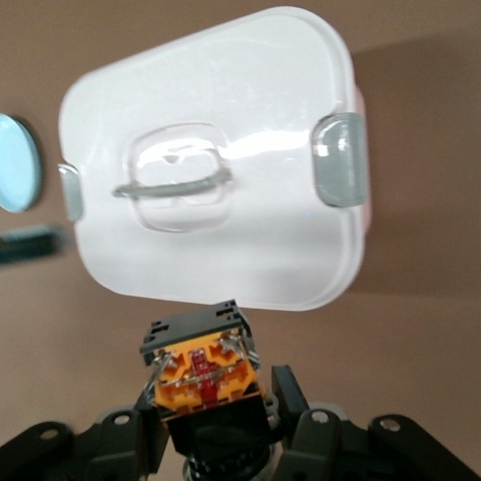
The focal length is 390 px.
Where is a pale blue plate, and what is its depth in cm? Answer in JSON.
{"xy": [8, 152], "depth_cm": 74.3}
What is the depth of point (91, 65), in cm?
60.5
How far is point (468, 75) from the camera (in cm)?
35.6
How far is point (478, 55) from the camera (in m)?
0.349
